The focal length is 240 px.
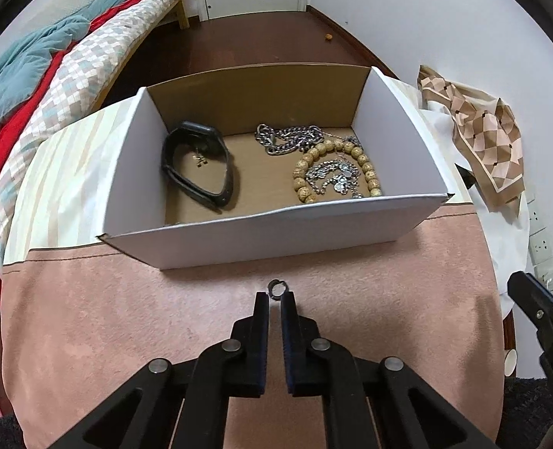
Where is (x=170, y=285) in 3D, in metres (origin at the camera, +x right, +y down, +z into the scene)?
(-0.074, 0.042, 0.149)

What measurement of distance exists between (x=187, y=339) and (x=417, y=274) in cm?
17.1

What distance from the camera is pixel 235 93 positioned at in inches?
6.24

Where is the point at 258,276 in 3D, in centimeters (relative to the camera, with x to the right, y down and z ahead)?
(-1.2, 3.4, 15.3)

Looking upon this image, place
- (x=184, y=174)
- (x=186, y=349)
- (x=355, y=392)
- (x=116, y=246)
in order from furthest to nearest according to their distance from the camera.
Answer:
(x=184, y=174) → (x=186, y=349) → (x=116, y=246) → (x=355, y=392)

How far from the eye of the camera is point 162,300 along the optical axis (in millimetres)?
145

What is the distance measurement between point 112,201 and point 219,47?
1.500 meters

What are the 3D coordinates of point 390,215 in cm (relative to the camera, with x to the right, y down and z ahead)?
(5.8, -0.5, 11.0)

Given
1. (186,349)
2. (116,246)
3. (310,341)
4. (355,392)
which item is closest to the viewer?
(355,392)

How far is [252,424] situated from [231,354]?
99 mm

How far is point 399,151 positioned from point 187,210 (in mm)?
158

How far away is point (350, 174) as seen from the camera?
0.599 ft

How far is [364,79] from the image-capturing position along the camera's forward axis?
0.507 feet

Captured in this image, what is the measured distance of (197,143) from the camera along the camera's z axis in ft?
0.585

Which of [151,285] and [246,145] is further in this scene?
[246,145]

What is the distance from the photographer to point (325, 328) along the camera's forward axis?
0.458ft

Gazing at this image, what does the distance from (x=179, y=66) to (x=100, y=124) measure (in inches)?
45.68

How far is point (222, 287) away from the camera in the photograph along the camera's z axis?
5.89 inches

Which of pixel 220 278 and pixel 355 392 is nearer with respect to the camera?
pixel 355 392

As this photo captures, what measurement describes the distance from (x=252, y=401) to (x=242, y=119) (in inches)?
8.33

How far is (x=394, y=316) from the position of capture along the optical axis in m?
0.141

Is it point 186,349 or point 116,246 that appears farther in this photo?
point 186,349

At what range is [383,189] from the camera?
6.76 inches
